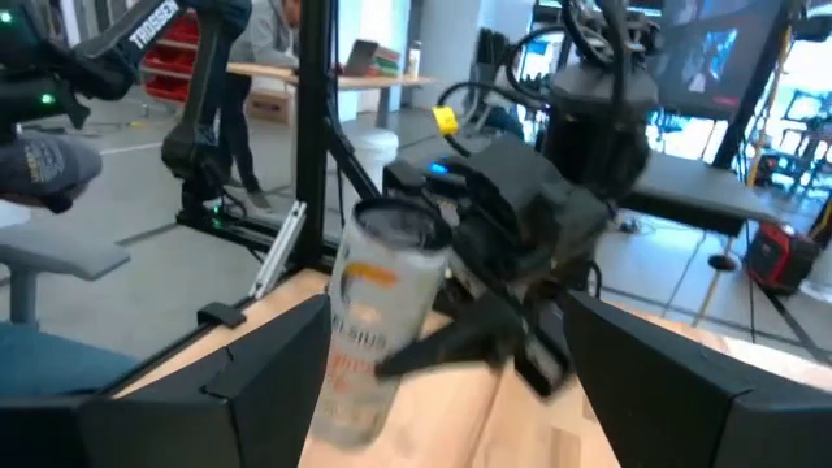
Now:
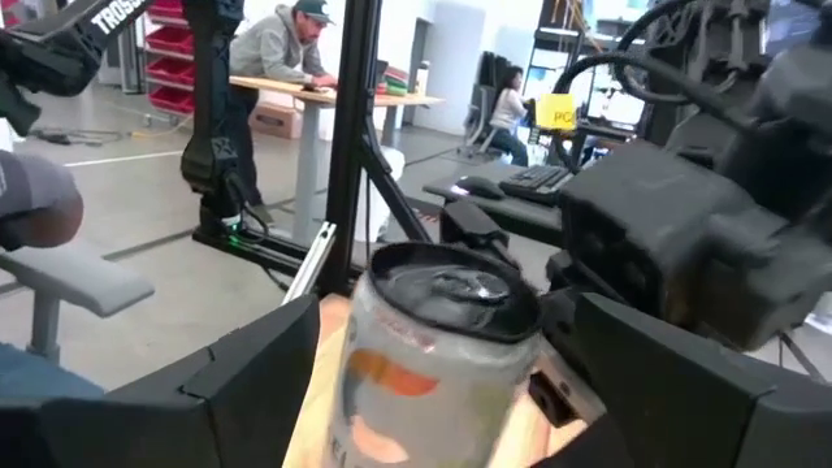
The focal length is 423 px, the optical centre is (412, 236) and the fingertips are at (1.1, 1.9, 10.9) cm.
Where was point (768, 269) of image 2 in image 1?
[563, 211]
